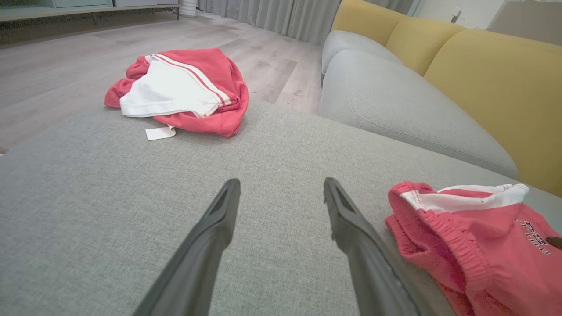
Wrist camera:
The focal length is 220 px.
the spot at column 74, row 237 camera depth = 15.9 centimeters.
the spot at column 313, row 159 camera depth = 28.8 centimeters.
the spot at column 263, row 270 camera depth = 17.0 centimeters.
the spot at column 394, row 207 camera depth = 21.0 centimeters.
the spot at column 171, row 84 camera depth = 29.3 centimeters.
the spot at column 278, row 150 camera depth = 28.7 centimeters.
